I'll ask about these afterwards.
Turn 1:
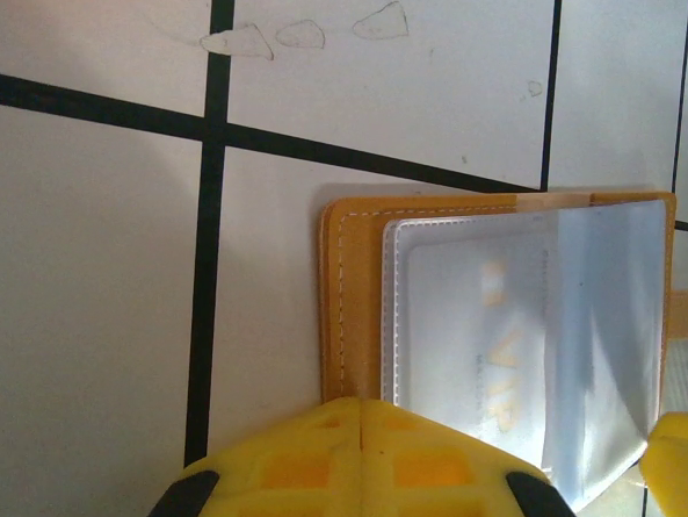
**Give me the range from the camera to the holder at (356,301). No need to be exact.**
4 inches

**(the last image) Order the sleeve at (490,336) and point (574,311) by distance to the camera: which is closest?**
the sleeve at (490,336)

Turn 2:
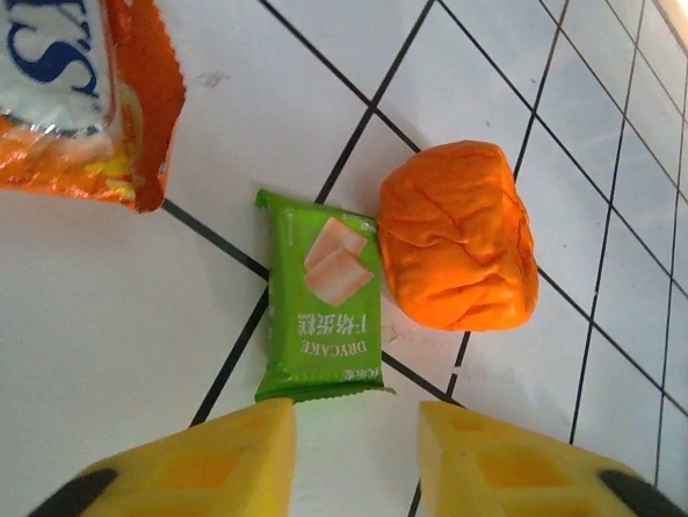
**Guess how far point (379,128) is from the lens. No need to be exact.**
9 inches

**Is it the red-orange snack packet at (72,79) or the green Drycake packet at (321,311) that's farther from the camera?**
the green Drycake packet

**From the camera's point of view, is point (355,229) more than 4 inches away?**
yes

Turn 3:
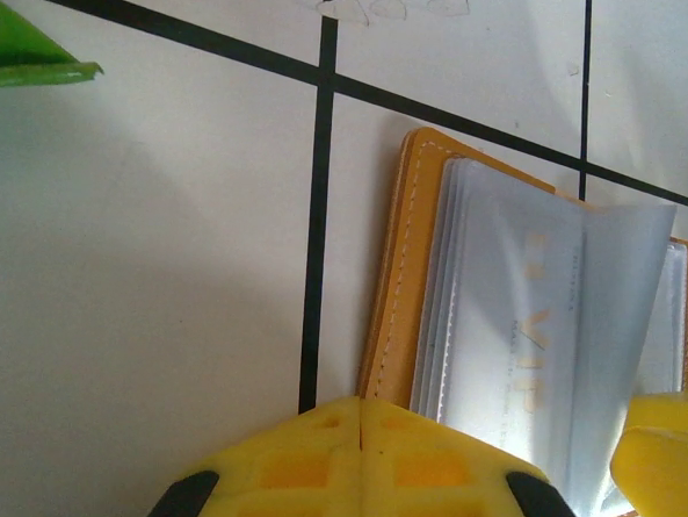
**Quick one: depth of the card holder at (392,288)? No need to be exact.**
4 inches

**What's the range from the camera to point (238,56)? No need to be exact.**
3 inches

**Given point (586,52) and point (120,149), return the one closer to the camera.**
point (120,149)

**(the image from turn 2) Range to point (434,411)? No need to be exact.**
3 inches

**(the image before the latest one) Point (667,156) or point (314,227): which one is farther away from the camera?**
point (667,156)

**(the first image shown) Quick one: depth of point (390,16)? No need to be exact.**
4 inches

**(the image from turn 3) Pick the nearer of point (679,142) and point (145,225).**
point (145,225)

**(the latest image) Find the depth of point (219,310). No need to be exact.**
3 inches

